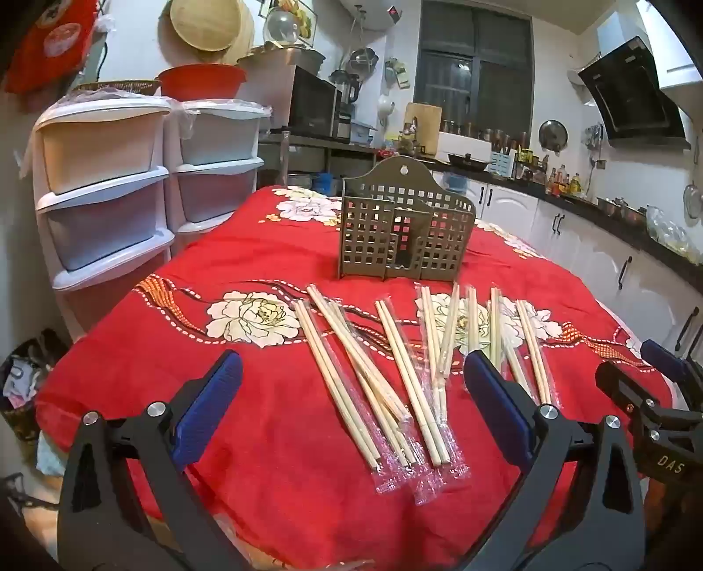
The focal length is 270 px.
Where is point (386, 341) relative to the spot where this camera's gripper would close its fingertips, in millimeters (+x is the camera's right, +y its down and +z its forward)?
(33, 21, 113)

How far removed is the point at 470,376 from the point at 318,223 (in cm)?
49.2

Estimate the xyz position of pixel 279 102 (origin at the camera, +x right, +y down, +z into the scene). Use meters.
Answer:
(-0.257, -0.640, 0.799)

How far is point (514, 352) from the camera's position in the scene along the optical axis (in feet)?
0.776

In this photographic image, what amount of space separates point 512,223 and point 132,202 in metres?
2.074

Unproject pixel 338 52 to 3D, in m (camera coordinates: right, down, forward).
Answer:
(-0.092, -1.768, 1.542)

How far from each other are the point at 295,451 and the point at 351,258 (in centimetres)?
25.3

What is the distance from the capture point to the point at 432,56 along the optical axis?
1886mm

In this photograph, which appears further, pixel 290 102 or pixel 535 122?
pixel 535 122

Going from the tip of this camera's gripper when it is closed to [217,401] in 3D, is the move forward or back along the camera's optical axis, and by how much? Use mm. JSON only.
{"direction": "back", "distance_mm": 47}

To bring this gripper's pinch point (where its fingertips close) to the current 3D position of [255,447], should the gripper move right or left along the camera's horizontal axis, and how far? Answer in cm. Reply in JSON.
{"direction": "left", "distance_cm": 5.5}

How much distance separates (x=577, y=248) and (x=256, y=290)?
1.403 meters

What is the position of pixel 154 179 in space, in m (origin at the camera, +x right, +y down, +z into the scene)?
(-0.438, -0.226, 0.457)

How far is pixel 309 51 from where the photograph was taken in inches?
29.52

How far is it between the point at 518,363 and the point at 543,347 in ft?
0.175

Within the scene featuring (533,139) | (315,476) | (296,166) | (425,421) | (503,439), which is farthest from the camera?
(533,139)

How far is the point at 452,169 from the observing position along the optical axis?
168.6cm

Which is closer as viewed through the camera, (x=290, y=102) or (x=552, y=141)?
(x=290, y=102)

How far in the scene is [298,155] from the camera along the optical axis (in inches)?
62.15

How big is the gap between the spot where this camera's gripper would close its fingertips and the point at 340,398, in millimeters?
66

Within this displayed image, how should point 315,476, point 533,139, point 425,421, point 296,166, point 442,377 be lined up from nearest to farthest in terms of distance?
point 315,476 < point 425,421 < point 442,377 < point 296,166 < point 533,139

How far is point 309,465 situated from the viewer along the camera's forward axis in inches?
4.90

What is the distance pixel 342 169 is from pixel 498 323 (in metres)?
1.909

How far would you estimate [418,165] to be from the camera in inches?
14.21

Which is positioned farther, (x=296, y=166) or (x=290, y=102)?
(x=296, y=166)

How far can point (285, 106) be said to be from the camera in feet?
2.630

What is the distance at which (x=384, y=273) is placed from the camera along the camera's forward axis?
1.165ft
